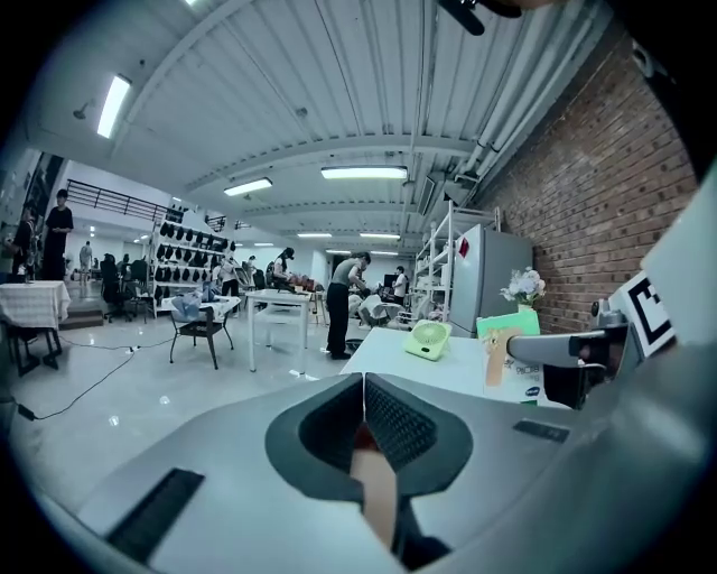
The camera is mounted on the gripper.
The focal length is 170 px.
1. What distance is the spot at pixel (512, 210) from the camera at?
The depth is 53.3 in.
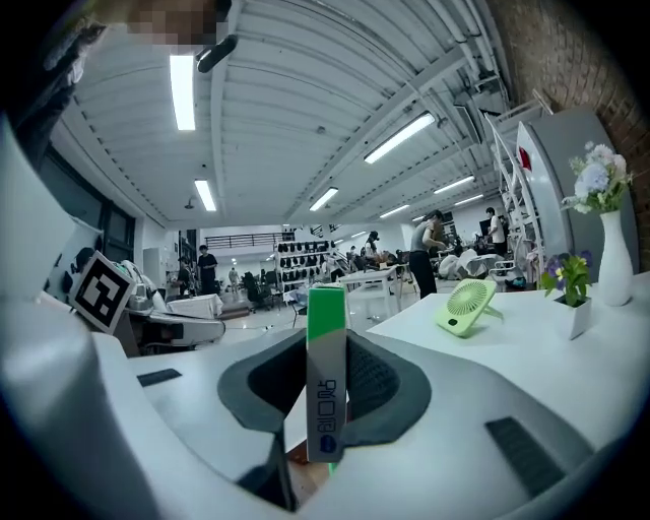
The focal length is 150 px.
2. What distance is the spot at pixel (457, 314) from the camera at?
The depth is 11.5 in.
